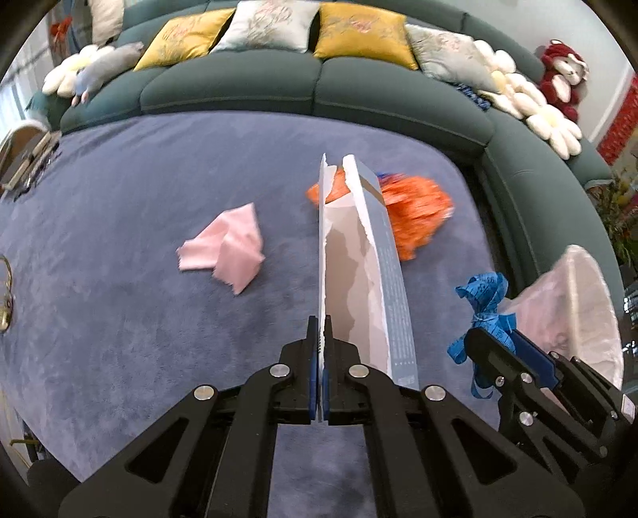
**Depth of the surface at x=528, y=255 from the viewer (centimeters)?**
Close to 51.5 centimeters.

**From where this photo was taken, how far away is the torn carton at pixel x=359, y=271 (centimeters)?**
Close to 11.4 centimeters.

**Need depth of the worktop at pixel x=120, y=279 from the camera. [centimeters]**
Roughly 19.4 centimeters.

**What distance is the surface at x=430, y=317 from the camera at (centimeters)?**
Estimated at 21.6 centimeters.

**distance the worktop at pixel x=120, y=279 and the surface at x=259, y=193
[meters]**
~0.186 meters

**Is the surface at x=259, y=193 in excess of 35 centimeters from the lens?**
No

